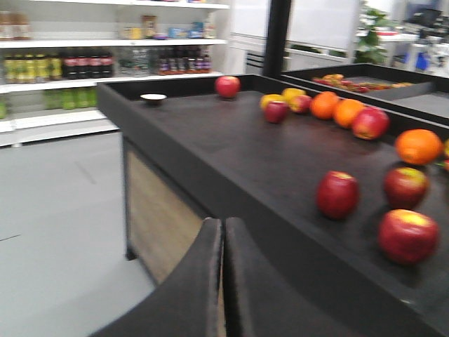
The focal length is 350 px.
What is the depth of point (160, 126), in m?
0.85
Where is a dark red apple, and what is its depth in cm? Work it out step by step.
Pixel: (409, 234)
Edge pixels: (408, 210), (408, 264)
Span in pixels = 264 - 210 = 54 px
Actual span ~ 8.1 cm
Depth = focal length * actual span / span in pixels = 350 * 8.1 / 54 = 52.5 cm
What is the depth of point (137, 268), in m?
1.50
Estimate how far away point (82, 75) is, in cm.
289.5
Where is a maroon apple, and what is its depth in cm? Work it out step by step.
Pixel: (372, 122)
Edge pixels: (358, 136), (383, 111)
Span in pixels = sqrt((383 - 358)**2 + (136 - 111)**2) = 35 px
Actual span ~ 10.1 cm
Depth = focal length * actual span / span in pixels = 350 * 10.1 / 35 = 101.0 cm
